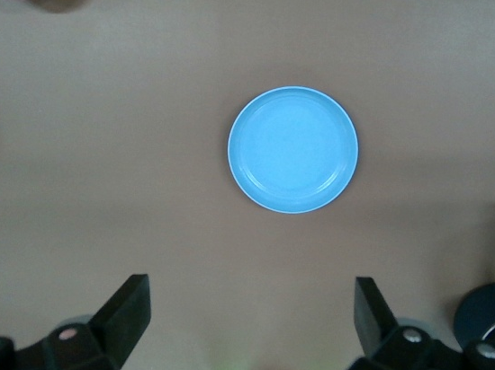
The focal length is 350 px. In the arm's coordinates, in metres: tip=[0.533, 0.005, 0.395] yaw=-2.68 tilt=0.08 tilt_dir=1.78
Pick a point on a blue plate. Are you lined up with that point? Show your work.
Blue plate: pixel (292, 151)
Going straight down, the gripper lands at: (274, 148)
Offset right in the image ≈ 0.027 m
Offset up in the image ≈ -0.006 m
Image right, in the arm's axes = (cos(yaw), sin(yaw)) = (cos(-2.68), sin(-2.68)) = (-0.895, -0.445)
Image up, in the arm's axes = (-sin(yaw), cos(yaw)) = (0.445, -0.895)
Move = offset right × image right + offset up × image up = 0.027 × (-0.895, -0.445) + (-0.006) × (0.445, -0.895) = (-0.027, -0.007) m
New position = tip + move = (0.533, 0.005) + (-0.027, -0.007) = (0.506, -0.002) m
Length of the move = √((-0.027)² + (-0.007)²) = 0.028 m
Lined up (within 0.02 m)? 0.028 ≥ 0.02, so no
